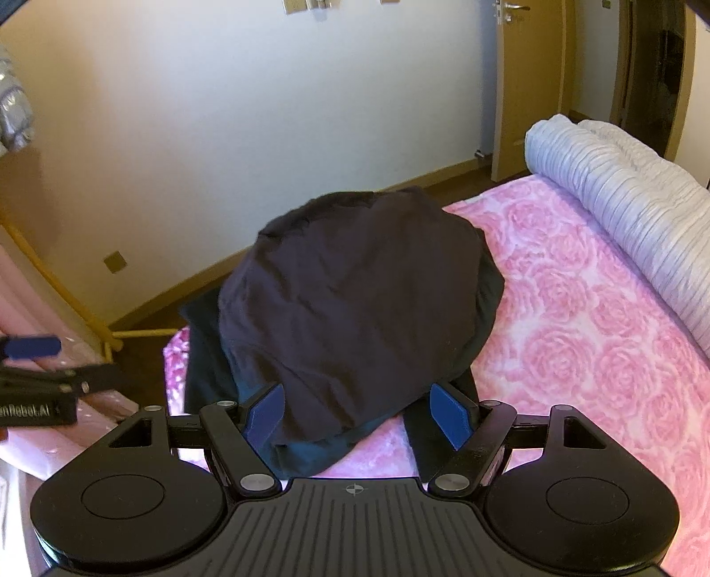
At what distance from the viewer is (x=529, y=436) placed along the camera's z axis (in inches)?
3.00

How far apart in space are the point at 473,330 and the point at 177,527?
1.233 ft

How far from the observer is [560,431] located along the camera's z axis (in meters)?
0.066

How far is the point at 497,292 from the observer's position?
404mm

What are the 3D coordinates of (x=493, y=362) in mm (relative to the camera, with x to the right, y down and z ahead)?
(195, 81, 377)

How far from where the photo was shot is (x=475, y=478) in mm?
54

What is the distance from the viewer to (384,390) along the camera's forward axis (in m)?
0.342

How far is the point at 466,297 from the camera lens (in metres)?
0.382

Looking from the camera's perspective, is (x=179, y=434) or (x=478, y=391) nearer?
(x=179, y=434)

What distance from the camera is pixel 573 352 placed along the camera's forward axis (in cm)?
35.6

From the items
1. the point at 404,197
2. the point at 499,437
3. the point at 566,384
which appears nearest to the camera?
the point at 499,437

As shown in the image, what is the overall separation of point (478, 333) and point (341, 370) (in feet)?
0.563

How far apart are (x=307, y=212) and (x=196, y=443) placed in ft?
1.446

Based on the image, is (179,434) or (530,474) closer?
(530,474)

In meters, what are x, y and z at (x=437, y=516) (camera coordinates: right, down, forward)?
(0.017, 0.037, 0.045)

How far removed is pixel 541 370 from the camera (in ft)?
1.177

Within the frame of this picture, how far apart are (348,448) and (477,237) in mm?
334
